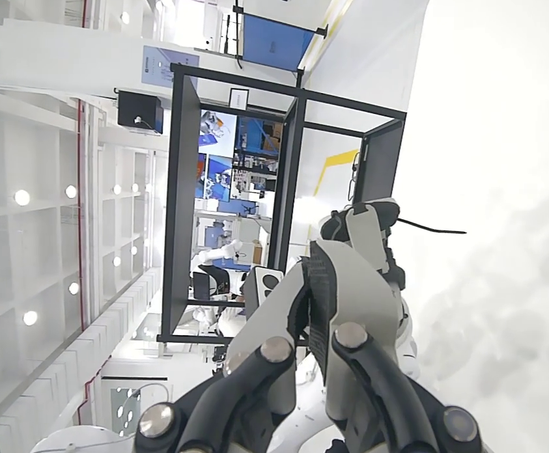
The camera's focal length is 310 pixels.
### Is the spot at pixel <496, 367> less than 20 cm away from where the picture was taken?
Nope

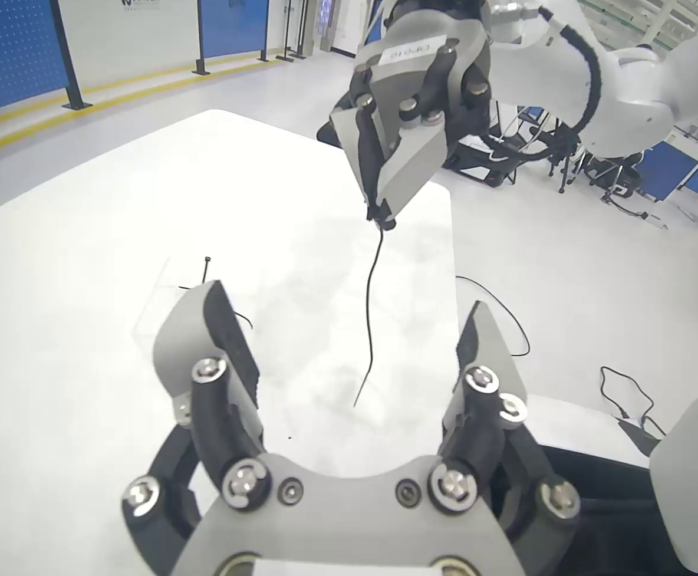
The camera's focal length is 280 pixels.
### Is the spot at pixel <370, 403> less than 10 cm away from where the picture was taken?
Nope

